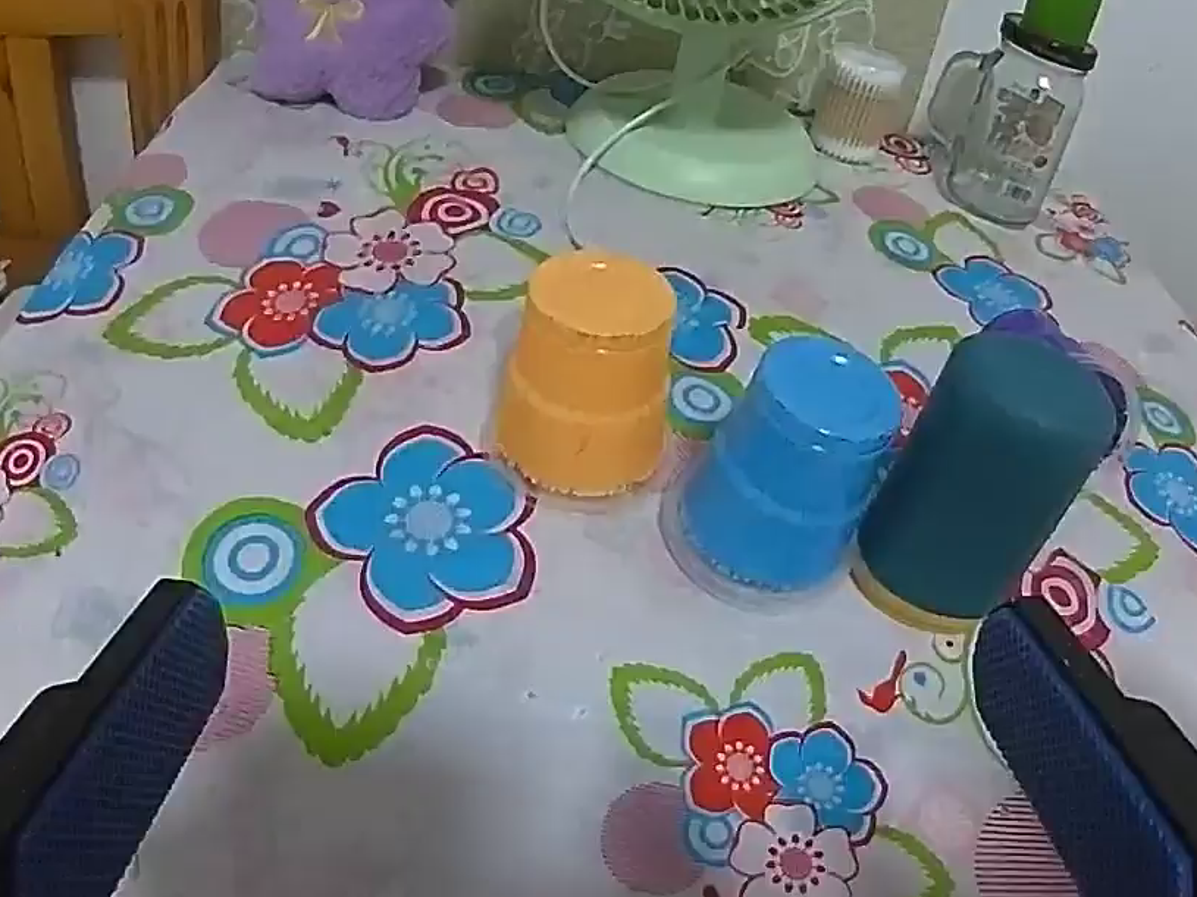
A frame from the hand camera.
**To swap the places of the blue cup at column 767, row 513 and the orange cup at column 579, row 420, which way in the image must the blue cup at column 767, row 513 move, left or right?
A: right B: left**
B

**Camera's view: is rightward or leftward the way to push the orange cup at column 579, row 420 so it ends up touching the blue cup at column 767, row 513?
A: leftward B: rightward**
B

